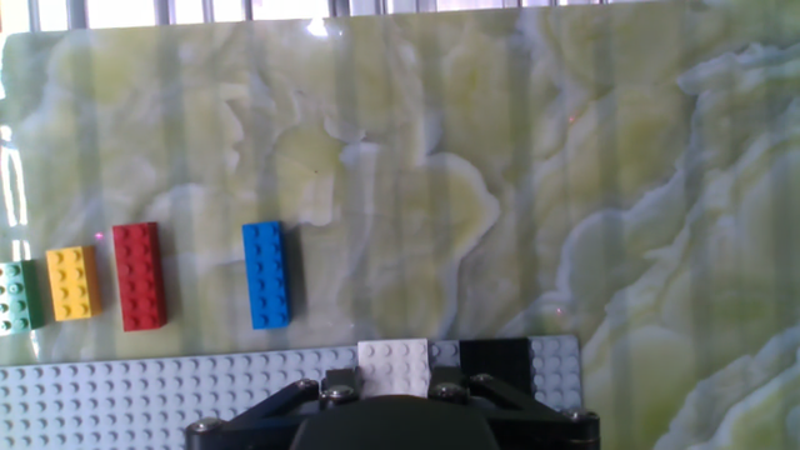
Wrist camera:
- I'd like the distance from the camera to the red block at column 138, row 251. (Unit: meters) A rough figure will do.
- 0.25 m
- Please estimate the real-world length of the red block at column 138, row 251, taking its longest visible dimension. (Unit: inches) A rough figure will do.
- 2 in
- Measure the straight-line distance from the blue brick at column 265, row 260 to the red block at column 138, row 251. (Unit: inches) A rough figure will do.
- 2 in
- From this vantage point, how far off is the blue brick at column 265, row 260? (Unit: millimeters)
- 253 mm
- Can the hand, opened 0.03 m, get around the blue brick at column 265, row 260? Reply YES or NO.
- YES
